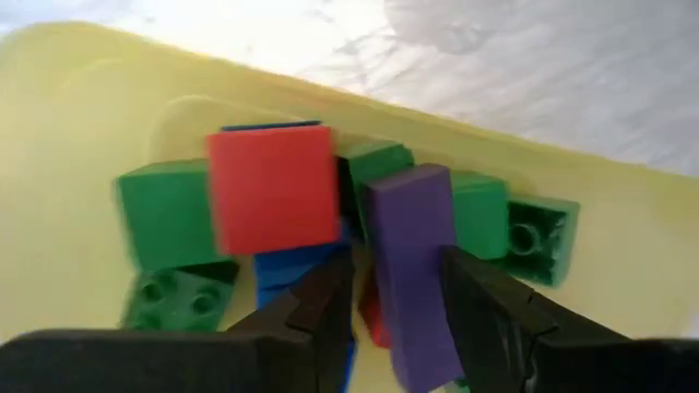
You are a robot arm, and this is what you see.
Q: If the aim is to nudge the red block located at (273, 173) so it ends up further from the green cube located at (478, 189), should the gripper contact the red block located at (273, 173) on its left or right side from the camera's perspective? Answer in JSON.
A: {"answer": "right"}
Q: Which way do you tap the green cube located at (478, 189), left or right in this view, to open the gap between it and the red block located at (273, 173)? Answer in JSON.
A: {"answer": "right"}
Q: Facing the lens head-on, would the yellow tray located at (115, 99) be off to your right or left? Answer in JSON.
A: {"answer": "right"}
